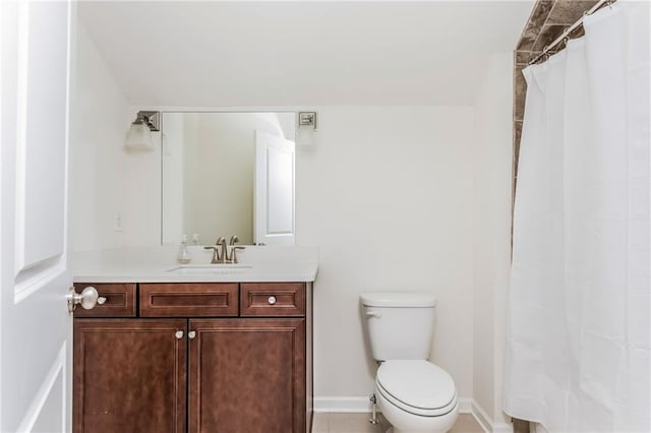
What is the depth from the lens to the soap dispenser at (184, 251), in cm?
249.4
